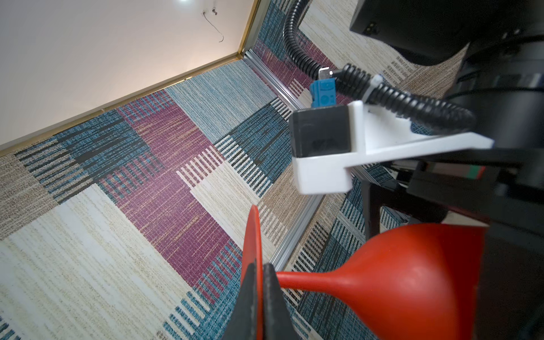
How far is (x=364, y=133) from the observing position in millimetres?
96

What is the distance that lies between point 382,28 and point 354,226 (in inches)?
28.73

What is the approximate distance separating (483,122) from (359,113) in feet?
0.21

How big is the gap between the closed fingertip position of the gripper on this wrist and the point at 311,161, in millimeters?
58

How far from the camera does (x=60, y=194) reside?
1.251 feet

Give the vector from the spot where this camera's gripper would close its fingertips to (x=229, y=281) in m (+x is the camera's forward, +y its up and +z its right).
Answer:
(0.367, -0.214, -0.082)

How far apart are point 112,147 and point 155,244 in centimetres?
24.0

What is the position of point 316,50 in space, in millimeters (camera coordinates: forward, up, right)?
(681, 386, 189)

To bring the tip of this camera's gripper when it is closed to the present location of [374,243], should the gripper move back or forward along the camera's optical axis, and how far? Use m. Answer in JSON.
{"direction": "forward", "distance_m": 0.021}

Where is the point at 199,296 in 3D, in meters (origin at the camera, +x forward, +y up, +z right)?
(0.423, -0.273, -0.141)

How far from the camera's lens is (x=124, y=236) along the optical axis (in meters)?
0.40

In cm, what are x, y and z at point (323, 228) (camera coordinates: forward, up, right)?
(66.1, -20.5, 21.1)

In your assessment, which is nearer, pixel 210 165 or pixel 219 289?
pixel 219 289

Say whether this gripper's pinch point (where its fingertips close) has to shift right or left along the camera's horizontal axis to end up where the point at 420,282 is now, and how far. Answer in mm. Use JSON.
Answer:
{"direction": "right", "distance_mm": 79}

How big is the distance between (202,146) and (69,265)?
36.0cm

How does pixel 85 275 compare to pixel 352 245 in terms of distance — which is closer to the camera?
pixel 85 275

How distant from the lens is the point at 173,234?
1.456ft

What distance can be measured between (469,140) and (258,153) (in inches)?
22.72

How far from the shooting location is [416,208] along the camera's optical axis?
0.16 m

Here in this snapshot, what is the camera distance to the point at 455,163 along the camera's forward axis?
0.307ft

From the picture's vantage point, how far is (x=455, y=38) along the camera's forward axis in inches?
4.22

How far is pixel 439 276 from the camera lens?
0.09m

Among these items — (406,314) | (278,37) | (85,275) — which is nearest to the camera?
(406,314)

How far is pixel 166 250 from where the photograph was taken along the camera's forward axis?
42.7cm

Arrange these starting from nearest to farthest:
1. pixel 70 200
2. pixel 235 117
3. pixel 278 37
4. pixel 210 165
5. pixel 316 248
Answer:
pixel 70 200, pixel 210 165, pixel 316 248, pixel 235 117, pixel 278 37

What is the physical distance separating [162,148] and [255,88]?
1.461ft

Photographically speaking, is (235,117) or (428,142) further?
(235,117)
